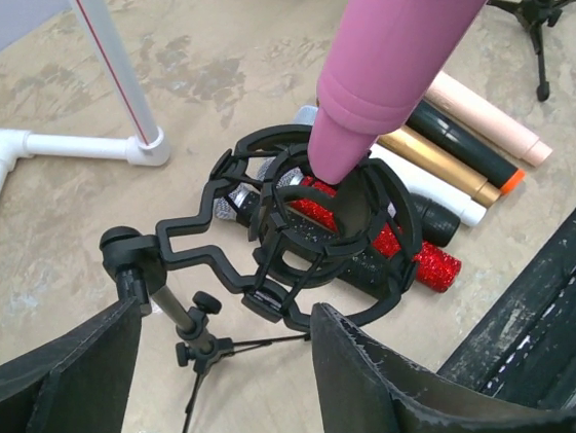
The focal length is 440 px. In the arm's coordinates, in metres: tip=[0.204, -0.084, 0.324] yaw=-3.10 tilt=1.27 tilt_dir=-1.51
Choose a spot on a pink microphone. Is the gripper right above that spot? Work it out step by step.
Pink microphone: pixel (402, 28)
Where the gripper would land: (261, 395)
Error right in the picture ≈ 0.051 m
Error up in the picture ≈ 0.055 m
Picture right, in the arm's axes = (cos(yaw), sin(yaw)) = (cos(-3.10), sin(-3.10)) = (-0.999, -0.042)
Picture up, in the arm's axes = (-sin(yaw), cos(yaw)) = (0.042, -0.999)
Move = error right * picture right + error up * picture up = 0.051 * (-0.999, -0.042) + 0.055 * (0.042, -0.999) = (-0.049, -0.057) m
New position = tip + move = (0.204, -0.084) + (-0.049, -0.057) = (0.155, -0.141) m
Distance to move = sqrt((-0.049)^2 + (-0.057)^2) = 0.075 m
Lined up (within 0.02 m)? 0.075 >= 0.02, so no
